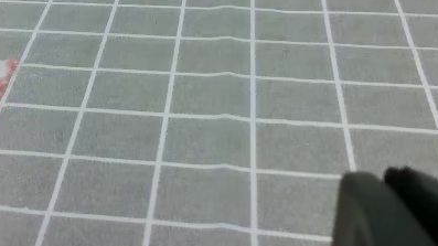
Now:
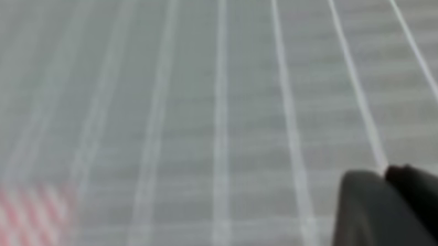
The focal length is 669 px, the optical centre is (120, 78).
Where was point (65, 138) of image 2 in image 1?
[8, 9]
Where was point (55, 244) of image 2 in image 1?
out of view
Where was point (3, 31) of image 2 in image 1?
out of view
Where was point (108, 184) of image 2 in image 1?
[45, 62]
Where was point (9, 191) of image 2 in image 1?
out of view
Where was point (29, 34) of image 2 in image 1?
out of view
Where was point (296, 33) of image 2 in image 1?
out of view
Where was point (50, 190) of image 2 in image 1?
out of view
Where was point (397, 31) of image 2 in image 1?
out of view
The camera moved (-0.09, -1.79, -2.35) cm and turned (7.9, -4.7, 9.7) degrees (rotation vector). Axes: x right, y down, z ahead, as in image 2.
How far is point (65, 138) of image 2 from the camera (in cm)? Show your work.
Same point in image 1: (8, 9)
Lens distortion: small
With the camera's turn undone = (8, 9) rotated by (-7.9, 4.7, -9.7) degrees = (62, 116)
Shift in y = 116 - 138 = -22 px
Pixels from centre = 116 - 78 = 38 px
Depth = (focal length × move down - pixels from centre × move ahead) / shift = (669 × (-1.79) - 38 × (-2.35)) / (-22) = (-1197.51 - (-89.3)) / (-22) = -1108.21 / (-22) = 50.4 cm
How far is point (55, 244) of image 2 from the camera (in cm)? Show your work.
Same point in image 1: out of view, so can't triangulate
Depth by eye ≈ 40.8 cm
